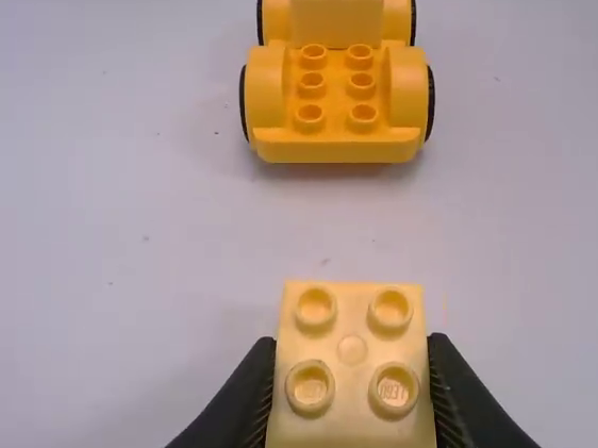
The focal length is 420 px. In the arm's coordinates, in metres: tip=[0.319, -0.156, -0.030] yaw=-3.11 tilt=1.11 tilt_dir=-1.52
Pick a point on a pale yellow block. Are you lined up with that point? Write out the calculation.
Pale yellow block: pixel (336, 15)
Spot straight below the gripper: (351, 362)
Offset right in the picture: about -0.003 m
Offset up in the picture: about 0.109 m
Picture right, in the arm's axes = (cos(yaw), sin(yaw)) = (cos(-3.11), sin(-3.11)) = (-1.000, -0.032)
Picture up, in the arm's axes = (-sin(yaw), cos(yaw)) = (0.032, -1.000)
Move = offset right * picture right + offset up * picture up = -0.003 * (-1.000, -0.032) + 0.109 * (0.032, -1.000) = (0.006, -0.109) m
New position = tip + move = (0.319, -0.156) + (0.006, -0.109) = (0.325, -0.265) m
Distance to move = sqrt(0.006^2 + (-0.109)^2) = 0.109 m
Lined up (within 0.02 m)? 0.109 >= 0.02, so no
